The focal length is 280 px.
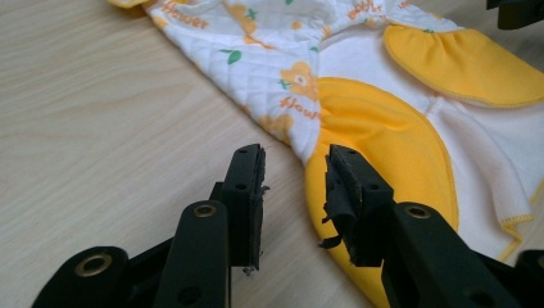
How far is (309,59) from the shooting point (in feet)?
0.593

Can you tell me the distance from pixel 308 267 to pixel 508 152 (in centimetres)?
15.9

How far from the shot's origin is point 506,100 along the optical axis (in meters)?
0.191

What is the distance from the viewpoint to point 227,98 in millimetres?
165

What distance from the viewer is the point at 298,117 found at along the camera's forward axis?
0.492 feet

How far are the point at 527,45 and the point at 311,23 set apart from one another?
0.695 ft

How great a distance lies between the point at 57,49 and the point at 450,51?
10.35 inches

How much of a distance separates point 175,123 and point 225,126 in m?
0.027

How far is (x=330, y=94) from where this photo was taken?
0.551 feet

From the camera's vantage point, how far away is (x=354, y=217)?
3.01 inches

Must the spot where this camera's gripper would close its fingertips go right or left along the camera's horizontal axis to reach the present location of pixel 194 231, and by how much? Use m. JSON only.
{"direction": "left", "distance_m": 0.027}

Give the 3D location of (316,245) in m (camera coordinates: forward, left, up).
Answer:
(0.131, -0.021, -0.043)

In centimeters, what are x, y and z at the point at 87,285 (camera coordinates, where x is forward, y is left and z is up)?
(5.2, 3.5, -2.5)

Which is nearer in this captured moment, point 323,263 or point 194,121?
point 323,263

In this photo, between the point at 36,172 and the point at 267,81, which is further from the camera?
the point at 267,81

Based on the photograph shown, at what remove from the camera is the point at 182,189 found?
0.134 m

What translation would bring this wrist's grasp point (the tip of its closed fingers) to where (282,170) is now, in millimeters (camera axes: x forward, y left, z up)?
(34, 4, -1)

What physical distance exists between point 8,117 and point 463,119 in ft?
0.857

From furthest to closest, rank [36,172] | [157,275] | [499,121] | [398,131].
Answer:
[499,121] > [398,131] > [36,172] > [157,275]

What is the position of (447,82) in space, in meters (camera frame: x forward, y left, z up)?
(0.191, -0.121, 0.049)

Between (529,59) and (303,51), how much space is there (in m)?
0.210

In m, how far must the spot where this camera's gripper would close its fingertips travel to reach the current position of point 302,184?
0.034

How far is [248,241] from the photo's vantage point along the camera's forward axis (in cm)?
7.6

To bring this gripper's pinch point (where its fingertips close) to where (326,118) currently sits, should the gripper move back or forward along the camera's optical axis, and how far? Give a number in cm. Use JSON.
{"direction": "forward", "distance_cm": 4.2}

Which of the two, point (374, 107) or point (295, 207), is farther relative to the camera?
point (374, 107)

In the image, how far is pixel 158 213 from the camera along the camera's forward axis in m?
0.126

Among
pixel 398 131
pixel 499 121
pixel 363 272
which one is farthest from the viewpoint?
pixel 499 121
